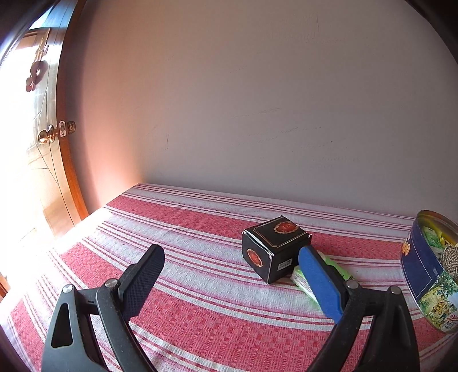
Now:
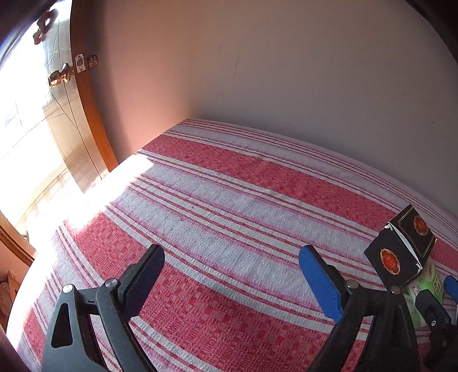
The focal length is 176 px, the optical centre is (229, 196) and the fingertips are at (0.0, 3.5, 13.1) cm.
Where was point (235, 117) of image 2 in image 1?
[171, 181]
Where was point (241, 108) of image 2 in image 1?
[173, 173]
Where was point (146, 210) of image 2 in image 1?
[116, 245]
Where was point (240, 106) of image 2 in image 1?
[172, 171]
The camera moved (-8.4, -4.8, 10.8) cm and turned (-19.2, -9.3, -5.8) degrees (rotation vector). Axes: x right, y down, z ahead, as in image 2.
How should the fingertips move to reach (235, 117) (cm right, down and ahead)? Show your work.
Match in image 1: (171, 181)
Lens distortion: too large to triangulate
Estimated depth ≈ 32.0 cm
Right of the camera ≈ 1.1 cm
Down from the camera ≈ -15.5 cm
From the fingertips = (right, down, depth) - fingertips = (1.1, -15.5, 32.0) - (0.0, 3.5, 13.1) = (1.1, -19.0, 18.9) cm
Between the fingers? no
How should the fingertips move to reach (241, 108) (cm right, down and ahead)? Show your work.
Match in image 1: (173, 173)
Lens distortion: too large to triangulate
Estimated depth ≈ 30.0 cm
Right of the camera ≈ 2.2 cm
Down from the camera ≈ -16.6 cm
From the fingertips = (right, down, depth) - fingertips = (2.2, -16.6, 30.0) - (0.0, 3.5, 13.1) = (2.2, -20.1, 16.9) cm
Between the fingers? no
